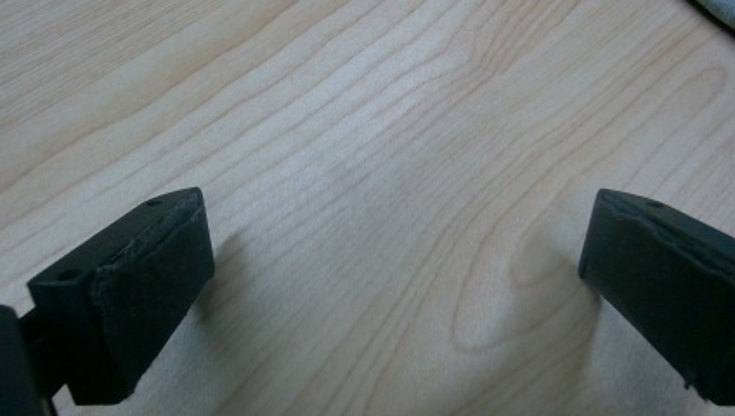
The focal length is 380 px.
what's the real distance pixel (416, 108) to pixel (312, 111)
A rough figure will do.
Around 3 centimetres
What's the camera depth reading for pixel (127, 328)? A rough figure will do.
Around 6 centimetres
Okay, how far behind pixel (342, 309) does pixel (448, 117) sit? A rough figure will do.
Around 2 centimetres
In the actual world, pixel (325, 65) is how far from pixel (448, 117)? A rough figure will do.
Around 4 centimetres
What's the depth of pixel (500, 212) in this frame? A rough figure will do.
Around 10 centimetres
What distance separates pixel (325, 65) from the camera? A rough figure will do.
Around 12 centimetres
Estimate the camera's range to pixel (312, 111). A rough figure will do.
Around 11 centimetres
